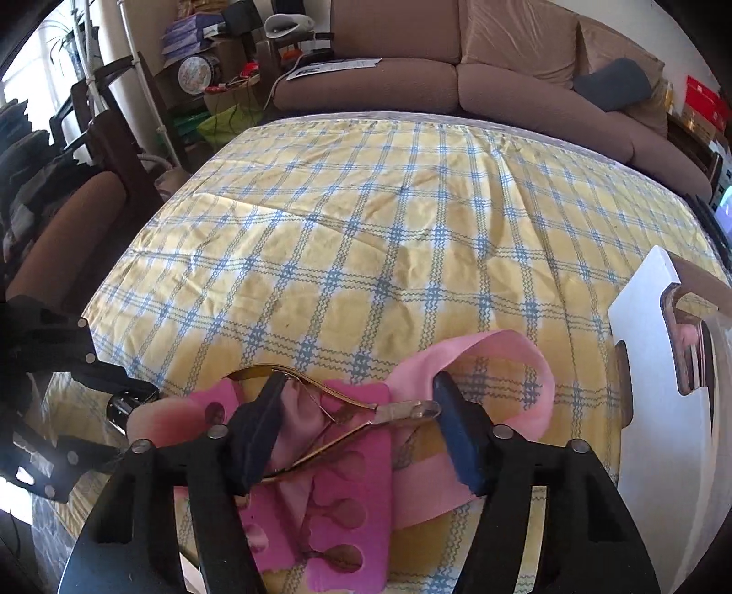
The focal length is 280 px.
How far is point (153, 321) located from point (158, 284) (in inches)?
1.40

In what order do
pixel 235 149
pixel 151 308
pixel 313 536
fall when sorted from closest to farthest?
pixel 313 536, pixel 151 308, pixel 235 149

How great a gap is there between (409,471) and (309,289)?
10.7 centimetres

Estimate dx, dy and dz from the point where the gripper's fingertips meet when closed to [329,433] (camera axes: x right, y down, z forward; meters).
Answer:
(-0.013, 0.015, -0.026)

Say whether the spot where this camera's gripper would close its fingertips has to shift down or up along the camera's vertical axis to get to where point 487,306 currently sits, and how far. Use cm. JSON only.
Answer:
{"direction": "up", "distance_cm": 3.5}

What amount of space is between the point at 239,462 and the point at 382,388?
0.066m

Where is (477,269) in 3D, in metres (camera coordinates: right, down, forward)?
(0.068, -0.020, 0.152)

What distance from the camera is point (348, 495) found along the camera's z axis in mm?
88

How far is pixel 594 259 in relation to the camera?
0.152 meters

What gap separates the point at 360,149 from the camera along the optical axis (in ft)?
0.843

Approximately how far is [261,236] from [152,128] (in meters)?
1.163

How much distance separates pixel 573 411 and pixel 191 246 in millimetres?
275

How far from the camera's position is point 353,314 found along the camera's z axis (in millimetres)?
144

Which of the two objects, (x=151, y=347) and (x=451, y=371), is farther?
(x=151, y=347)

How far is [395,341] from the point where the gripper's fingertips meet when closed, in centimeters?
2.5

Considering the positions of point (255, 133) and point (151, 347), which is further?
point (255, 133)

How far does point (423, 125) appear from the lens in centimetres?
29.0

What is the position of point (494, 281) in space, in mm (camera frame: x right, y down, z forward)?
(77, -13, 147)

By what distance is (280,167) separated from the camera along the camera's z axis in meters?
0.251

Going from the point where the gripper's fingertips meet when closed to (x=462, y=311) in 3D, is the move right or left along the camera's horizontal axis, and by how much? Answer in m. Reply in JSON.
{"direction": "right", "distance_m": 0.051}

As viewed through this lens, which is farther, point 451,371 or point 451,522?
point 451,371

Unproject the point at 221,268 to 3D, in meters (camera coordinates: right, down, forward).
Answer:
(-0.094, -0.024, 0.175)

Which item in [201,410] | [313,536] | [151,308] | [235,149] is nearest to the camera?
[313,536]

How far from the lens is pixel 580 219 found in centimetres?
17.6

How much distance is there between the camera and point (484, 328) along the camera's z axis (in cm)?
13.1

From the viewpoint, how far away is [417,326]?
13.6 cm

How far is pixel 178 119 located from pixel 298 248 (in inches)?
64.13
